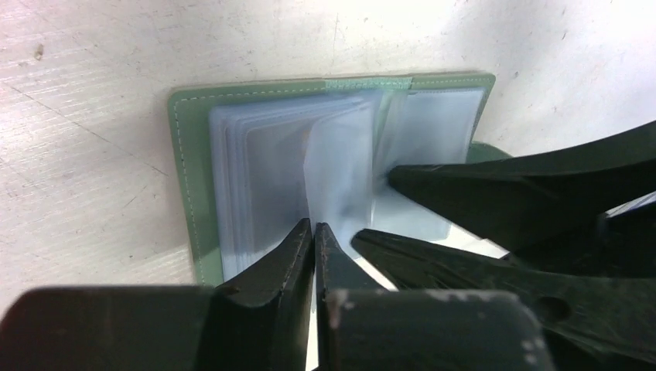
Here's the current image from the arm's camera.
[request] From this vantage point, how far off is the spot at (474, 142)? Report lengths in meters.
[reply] From where the picture was taken, the spot at (474, 142) is about 0.208 m away.
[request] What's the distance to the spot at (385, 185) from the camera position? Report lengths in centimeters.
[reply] The distance between the lens and the spot at (385, 185) is 18.0 cm.
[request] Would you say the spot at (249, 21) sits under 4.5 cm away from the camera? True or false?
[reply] false
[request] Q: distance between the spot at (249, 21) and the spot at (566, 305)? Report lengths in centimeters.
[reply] The distance from the spot at (249, 21) to the spot at (566, 305) is 13.0 cm.
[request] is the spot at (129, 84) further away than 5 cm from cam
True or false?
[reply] true
